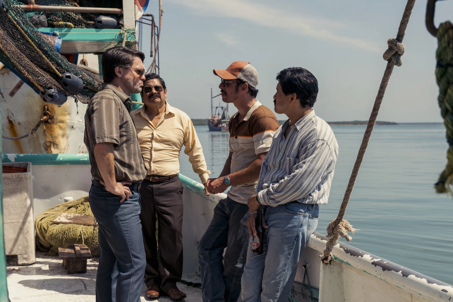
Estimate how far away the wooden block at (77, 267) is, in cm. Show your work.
Edges: (65, 267), (86, 266)
True size: about 20.9 cm
Apparent size = sqrt((86 - 65)^2 + (267 - 266)^2) = 21 px
Focal length: about 510 px
Depth = focal length * true size / apparent size = 510 * 20.9 / 21 = 507.6 cm
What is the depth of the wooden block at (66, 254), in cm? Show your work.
Edges: (58, 253), (75, 254)
True size: about 16.9 cm
Apparent size = sqrt((75 - 58)^2 + (254 - 253)^2) = 17 px
Depth = focal length * true size / apparent size = 510 * 16.9 / 17 = 507.0 cm
